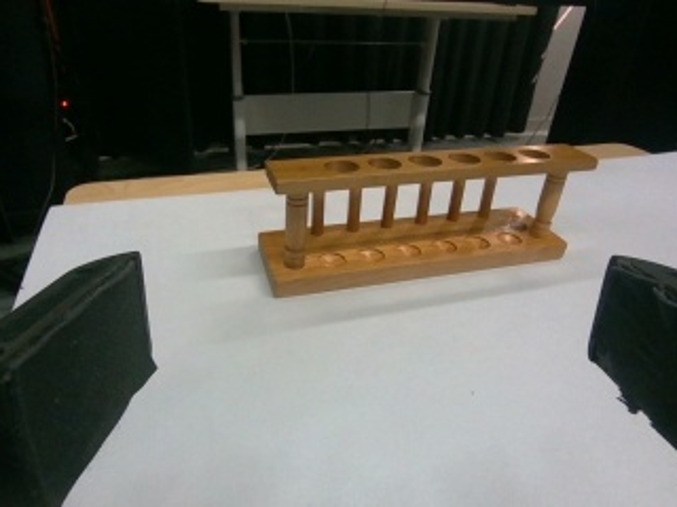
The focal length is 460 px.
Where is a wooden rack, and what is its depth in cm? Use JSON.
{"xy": [324, 258], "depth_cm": 33.6}
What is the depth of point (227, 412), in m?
0.233
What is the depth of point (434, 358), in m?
0.273
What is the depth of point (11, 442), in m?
0.058
